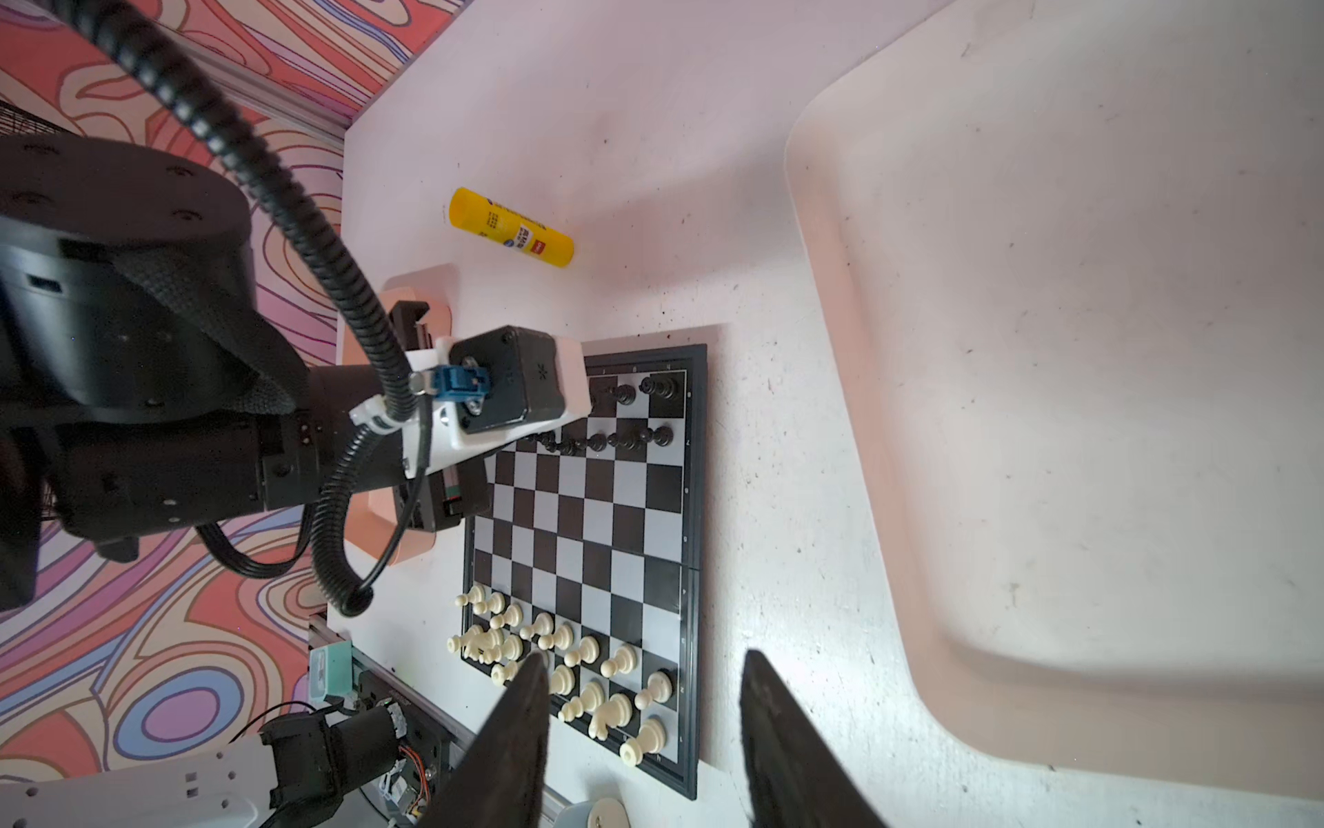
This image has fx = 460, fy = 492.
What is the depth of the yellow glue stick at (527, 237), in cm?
33.5
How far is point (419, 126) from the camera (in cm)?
56.6
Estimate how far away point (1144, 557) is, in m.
0.174
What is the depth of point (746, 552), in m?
0.276
